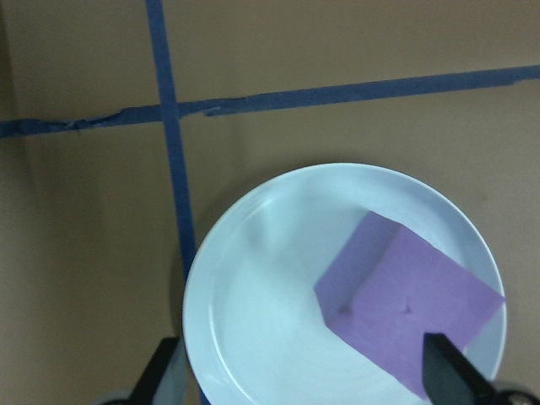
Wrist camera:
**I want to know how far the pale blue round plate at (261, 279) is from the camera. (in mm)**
244 mm.

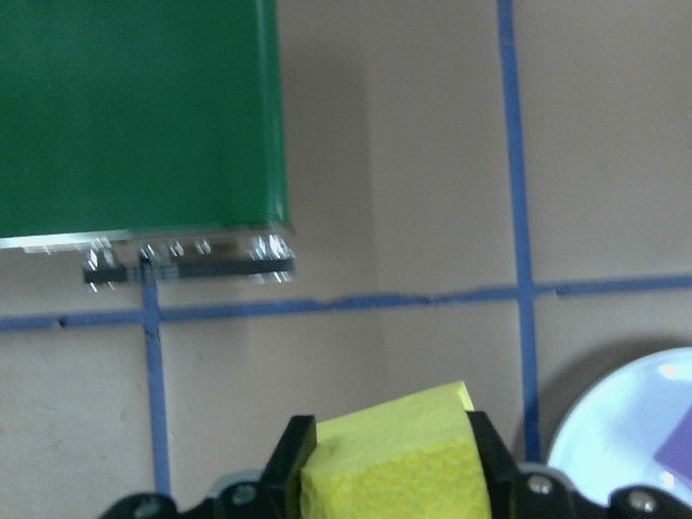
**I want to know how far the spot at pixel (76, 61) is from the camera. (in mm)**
248 mm.

